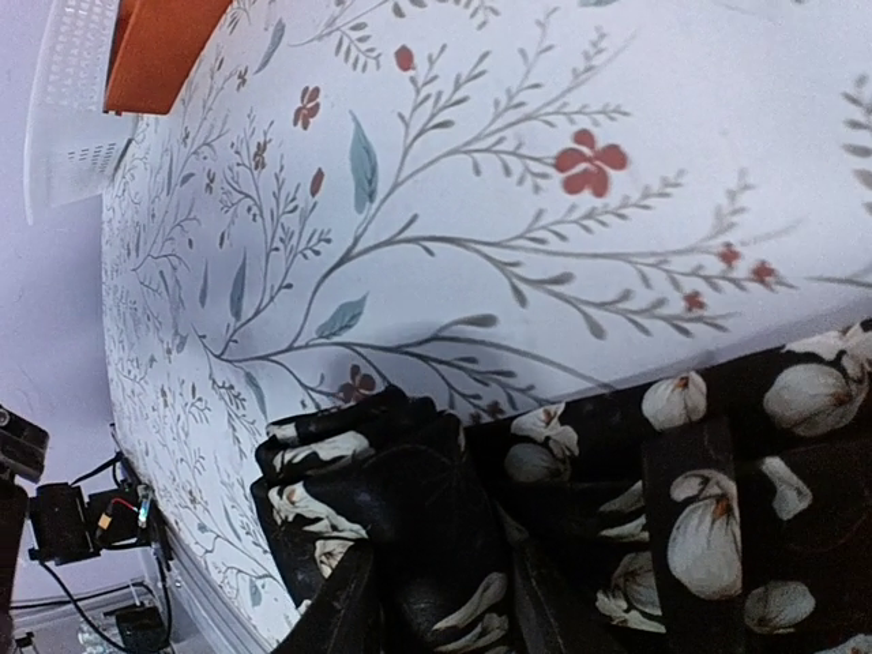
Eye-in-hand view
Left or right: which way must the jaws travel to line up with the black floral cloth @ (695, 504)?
right
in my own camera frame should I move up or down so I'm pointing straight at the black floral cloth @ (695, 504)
up
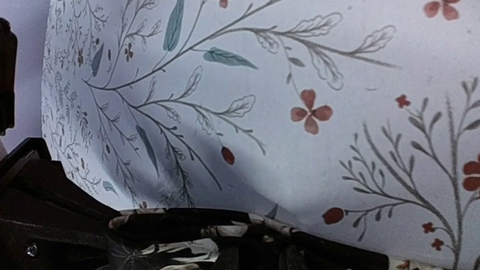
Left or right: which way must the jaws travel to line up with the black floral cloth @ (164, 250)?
left
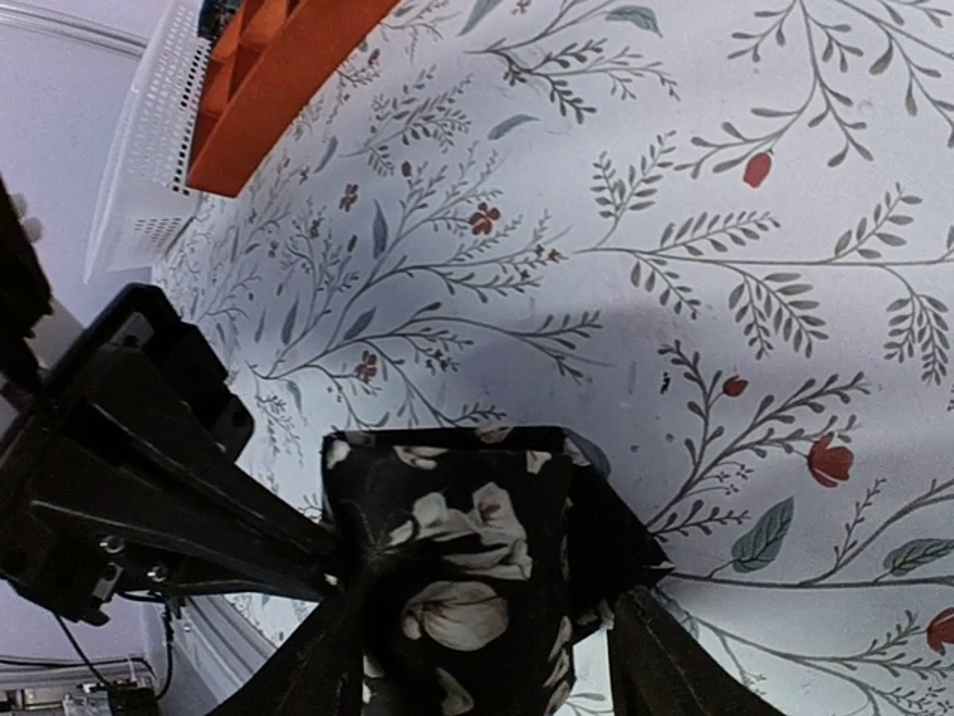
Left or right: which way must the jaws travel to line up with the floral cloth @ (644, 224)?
right
